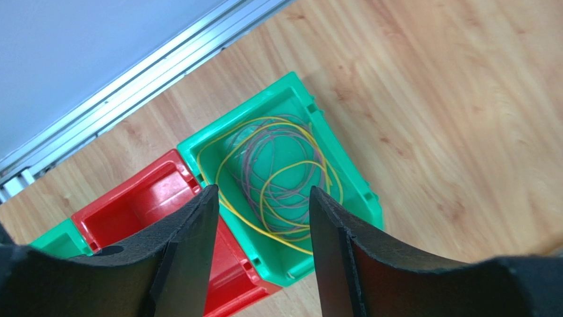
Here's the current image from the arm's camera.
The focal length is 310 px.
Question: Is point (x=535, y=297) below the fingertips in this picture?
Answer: Yes.

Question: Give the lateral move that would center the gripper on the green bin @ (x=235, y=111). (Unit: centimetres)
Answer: 2.5cm to the left.

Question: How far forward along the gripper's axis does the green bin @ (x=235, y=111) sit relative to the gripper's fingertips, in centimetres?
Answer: 11.3cm forward.

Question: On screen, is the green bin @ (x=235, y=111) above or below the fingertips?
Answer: Above.

